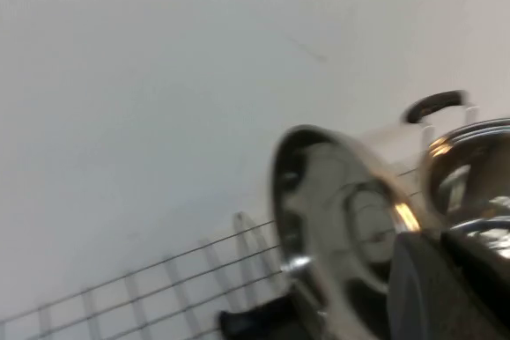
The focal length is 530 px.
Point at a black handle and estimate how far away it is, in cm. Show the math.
Pixel: (428, 106)
Endpoints: (402, 118), (465, 92)
Size in pixels = sqrt((465 - 402)^2 + (118 - 92)^2) = 68 px
True size ≈ 7.8 cm
Distance = focal length * true size / size in pixels = 530 * 7.8 / 68 = 60.8 cm
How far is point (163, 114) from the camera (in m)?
0.531
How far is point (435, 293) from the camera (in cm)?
8.4
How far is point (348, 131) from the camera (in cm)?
62.5
